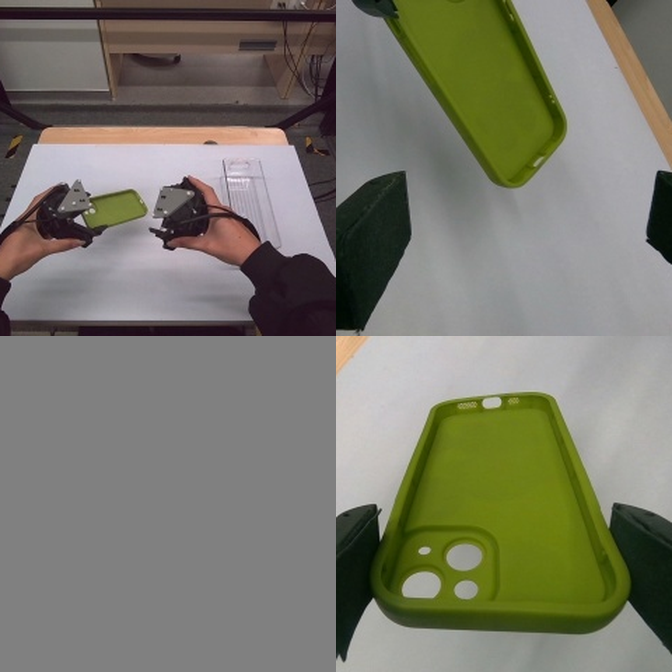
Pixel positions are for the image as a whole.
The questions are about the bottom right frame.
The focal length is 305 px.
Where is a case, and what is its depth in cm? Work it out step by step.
Position in the image: (500, 520)
Endpoints: (393, 507), (600, 514)
Span in the image = sqrt((600 - 393)**2 + (514 - 507)**2) = 207 px
Physical span ~ 6.7 cm
Depth = focal length * physical span / span in the image = 305 * 6.7 / 207 = 9.9 cm
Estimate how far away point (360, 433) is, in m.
0.32
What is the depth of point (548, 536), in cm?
9.5
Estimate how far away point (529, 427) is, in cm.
17.0
